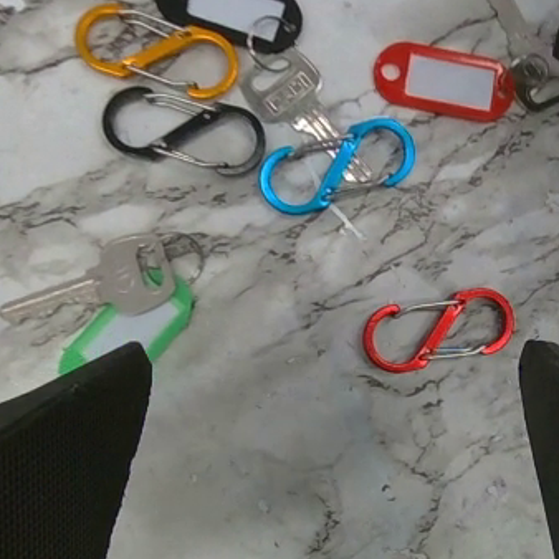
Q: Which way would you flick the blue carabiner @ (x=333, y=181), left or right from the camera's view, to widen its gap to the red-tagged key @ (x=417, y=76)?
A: left
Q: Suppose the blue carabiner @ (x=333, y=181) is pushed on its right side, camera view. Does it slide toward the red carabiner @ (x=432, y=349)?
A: no
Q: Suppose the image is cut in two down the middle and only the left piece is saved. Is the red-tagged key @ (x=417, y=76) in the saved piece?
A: no
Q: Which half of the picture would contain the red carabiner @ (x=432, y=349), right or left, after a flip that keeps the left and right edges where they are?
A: right
